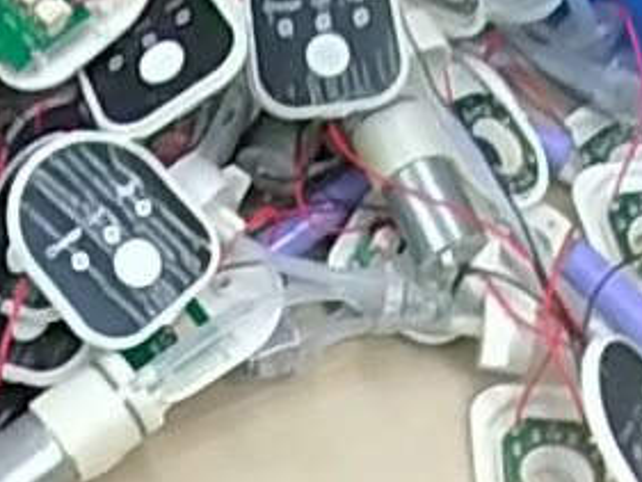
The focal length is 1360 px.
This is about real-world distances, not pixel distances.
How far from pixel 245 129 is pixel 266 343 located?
0.253 feet

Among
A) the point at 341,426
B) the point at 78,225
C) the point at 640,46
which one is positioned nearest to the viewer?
the point at 78,225

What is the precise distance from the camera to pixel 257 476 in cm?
39.7

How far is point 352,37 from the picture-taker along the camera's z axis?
0.430 meters

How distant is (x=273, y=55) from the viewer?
42.8cm

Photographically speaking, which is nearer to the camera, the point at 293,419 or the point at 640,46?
the point at 293,419

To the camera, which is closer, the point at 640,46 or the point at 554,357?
the point at 554,357

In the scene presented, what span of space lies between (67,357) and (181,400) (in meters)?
0.037

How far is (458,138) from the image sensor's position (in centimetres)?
44.9

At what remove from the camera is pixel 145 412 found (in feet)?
1.247

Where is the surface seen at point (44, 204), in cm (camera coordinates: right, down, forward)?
(-7.6, -1.0, 37.3)

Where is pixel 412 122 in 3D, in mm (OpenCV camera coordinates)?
(30, -38, 440)

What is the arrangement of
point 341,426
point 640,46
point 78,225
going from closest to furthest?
point 78,225 < point 341,426 < point 640,46

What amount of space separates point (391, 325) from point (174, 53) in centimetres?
10.7

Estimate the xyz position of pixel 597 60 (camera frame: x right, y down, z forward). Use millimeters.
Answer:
(109, -71, 535)

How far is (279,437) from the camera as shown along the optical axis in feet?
1.343

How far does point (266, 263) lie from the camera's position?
416 millimetres

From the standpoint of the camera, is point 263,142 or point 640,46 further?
point 640,46

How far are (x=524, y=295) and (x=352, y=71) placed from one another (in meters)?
0.090

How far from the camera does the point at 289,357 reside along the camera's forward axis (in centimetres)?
42.0

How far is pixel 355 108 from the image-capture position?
1.407 ft

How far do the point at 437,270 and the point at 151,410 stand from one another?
103mm

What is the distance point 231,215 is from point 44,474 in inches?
3.91
